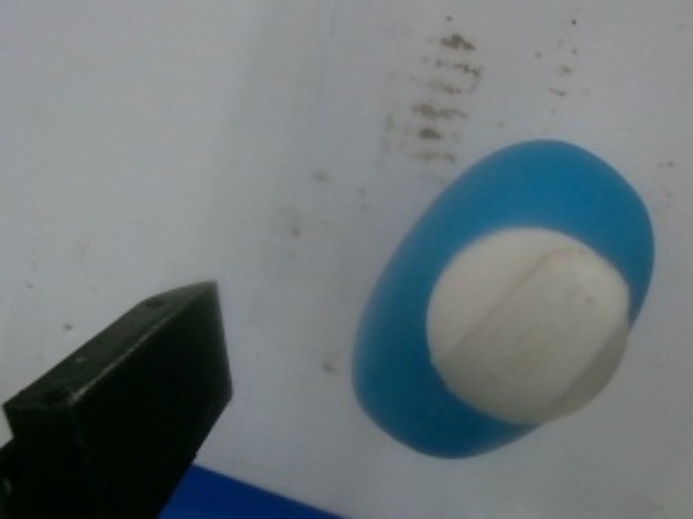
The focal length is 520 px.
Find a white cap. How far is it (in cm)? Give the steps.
Position in the image: (529, 324)
Edge pixels: (436, 280), (613, 368)
Apparent size = √((613 - 436)² + (368 - 280)²) = 198 px
True size ≈ 3.1 cm
Distance = focal length · true size / apparent size = 520 · 3.1 / 198 = 8.1 cm
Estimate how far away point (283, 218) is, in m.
0.276
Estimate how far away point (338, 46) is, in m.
0.259
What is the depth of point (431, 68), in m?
0.257
